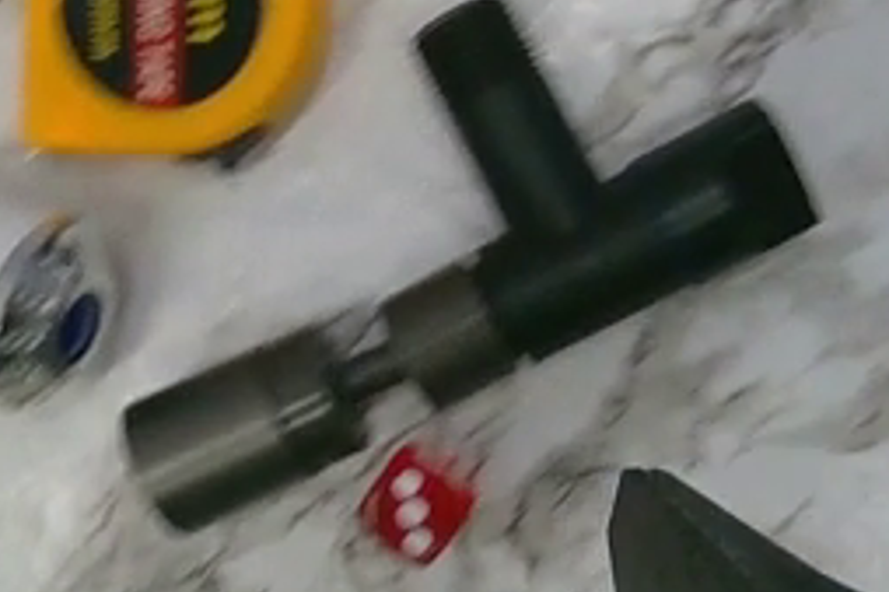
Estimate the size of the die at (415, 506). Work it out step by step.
Physical size ≈ 1.9 cm
Edges: (390, 545), (446, 460)
Apparent size = sqrt((446 - 390)^2 + (545 - 460)^2) = 102 px
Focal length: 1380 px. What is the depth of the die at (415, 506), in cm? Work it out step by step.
Distance from the camera = focal length * physical size / apparent size = 1380 * 1.9 / 102 = 25.7 cm
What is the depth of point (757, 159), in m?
0.234
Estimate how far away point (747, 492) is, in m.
0.259
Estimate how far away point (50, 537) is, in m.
0.285
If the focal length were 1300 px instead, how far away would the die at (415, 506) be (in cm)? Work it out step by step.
Distance from the camera = focal length * physical size / apparent size = 1300 * 1.9 / 102 = 24.2 cm
